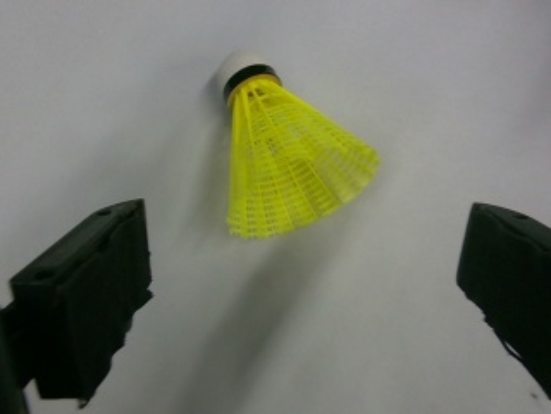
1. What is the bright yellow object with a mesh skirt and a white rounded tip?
It is a badminton shuttlecock.
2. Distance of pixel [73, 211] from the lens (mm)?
Judging by eye, pixel [73, 211] is 170 millimeters from the camera.
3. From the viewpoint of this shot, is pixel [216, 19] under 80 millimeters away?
No
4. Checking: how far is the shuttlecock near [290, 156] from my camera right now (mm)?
The distance from the camera to the shuttlecock near [290, 156] comes out to 164 millimeters.
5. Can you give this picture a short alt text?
Yellow shuttlecock on a pale surface between black gripper fingers
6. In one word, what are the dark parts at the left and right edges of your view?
Fingers
